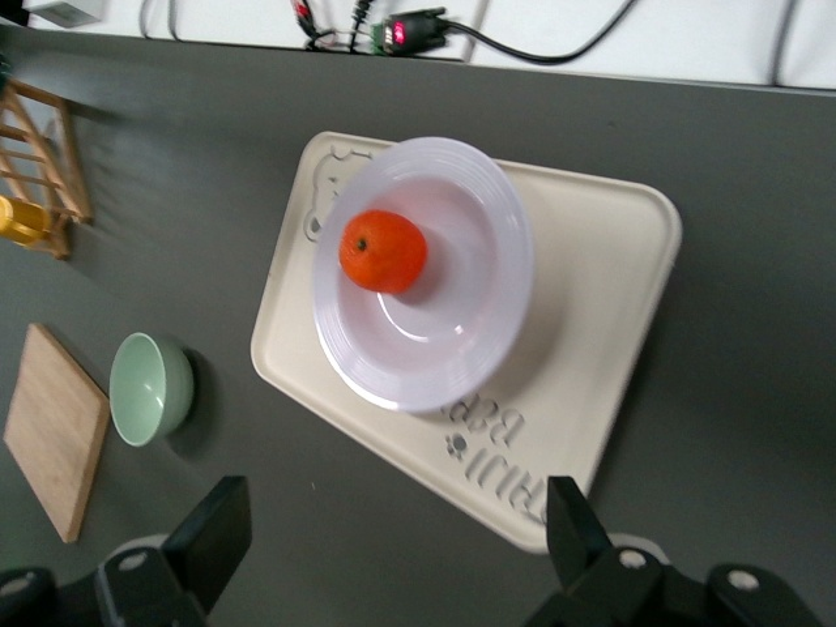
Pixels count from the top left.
The orange has a width of 2.8 inches.
When the wooden board and the orange are compared by camera distance, the farther is the wooden board.
In camera coordinates, the green bowl has a depth of 25.6 inches.
The distance between the camera and the plate located at column 416, row 349 comes out to 17.4 inches.
